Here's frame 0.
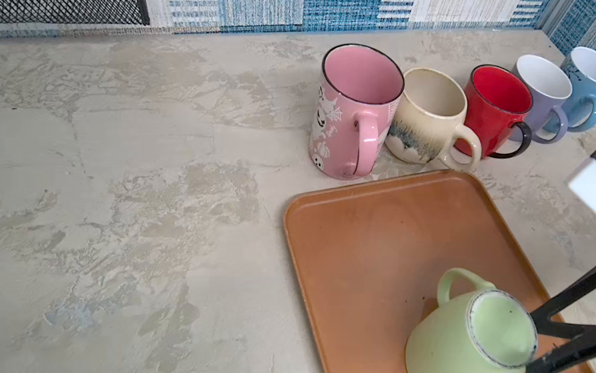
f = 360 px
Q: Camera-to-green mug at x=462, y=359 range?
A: 24.2 cm
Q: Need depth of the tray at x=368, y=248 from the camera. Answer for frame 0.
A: 38.6 cm
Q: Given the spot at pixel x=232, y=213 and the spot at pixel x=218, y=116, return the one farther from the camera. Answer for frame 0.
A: the spot at pixel x=218, y=116
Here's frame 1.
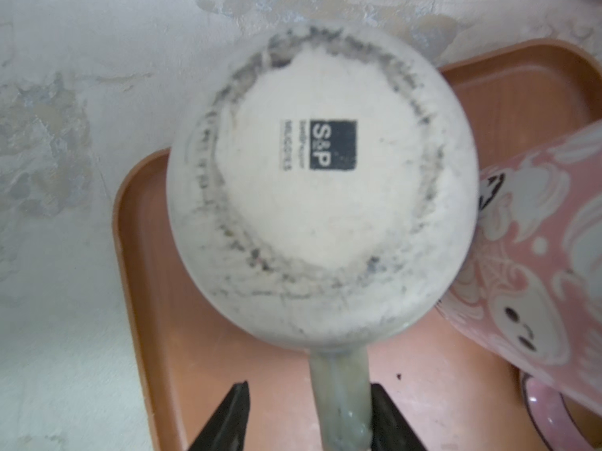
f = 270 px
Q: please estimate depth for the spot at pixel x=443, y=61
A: 15.3 cm
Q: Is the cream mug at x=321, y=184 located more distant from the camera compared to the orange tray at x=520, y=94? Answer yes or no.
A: no
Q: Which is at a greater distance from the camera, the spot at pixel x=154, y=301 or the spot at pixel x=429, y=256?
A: the spot at pixel x=154, y=301
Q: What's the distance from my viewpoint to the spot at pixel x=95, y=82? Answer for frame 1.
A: 16.3 cm
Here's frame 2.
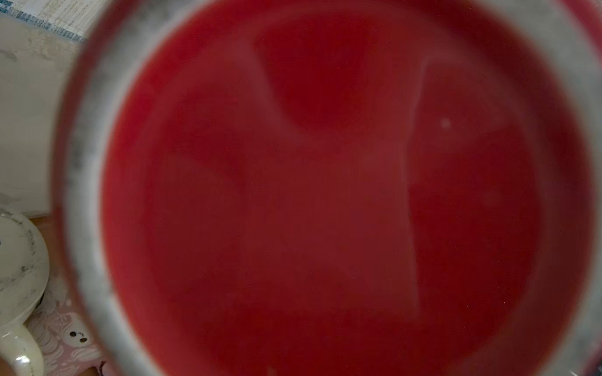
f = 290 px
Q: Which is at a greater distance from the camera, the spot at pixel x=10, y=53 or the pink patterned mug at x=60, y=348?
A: the spot at pixel x=10, y=53
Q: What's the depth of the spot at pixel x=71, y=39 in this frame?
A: 52.4 cm
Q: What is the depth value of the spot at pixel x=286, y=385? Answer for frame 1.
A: 14.2 cm
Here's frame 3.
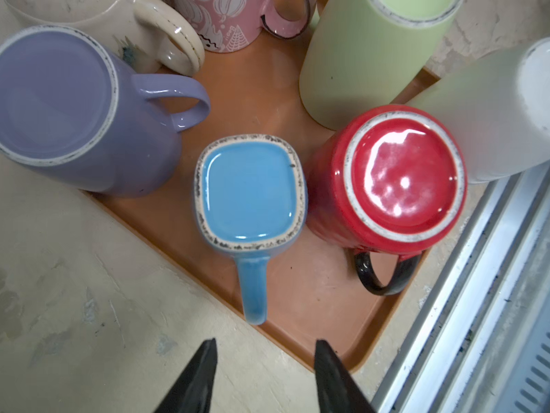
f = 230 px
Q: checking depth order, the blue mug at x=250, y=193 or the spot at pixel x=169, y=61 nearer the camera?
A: the blue mug at x=250, y=193
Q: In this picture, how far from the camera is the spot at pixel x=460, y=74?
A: 15.3 cm
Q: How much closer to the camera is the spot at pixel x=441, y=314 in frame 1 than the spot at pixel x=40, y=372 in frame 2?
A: 7.0 cm
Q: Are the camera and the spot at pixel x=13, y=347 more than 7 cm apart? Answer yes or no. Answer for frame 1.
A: yes
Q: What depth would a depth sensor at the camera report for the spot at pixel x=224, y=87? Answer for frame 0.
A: 51.2 cm
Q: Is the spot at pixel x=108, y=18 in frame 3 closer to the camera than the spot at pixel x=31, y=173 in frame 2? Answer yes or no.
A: yes
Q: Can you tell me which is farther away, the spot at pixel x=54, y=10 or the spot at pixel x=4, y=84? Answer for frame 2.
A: the spot at pixel x=54, y=10
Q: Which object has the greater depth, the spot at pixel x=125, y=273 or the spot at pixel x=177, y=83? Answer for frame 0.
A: the spot at pixel x=177, y=83
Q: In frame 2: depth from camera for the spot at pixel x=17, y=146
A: 33.1 cm
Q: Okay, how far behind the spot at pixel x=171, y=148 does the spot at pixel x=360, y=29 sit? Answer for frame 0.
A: 22.6 cm
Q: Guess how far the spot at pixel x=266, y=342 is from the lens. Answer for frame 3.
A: 20.6 cm
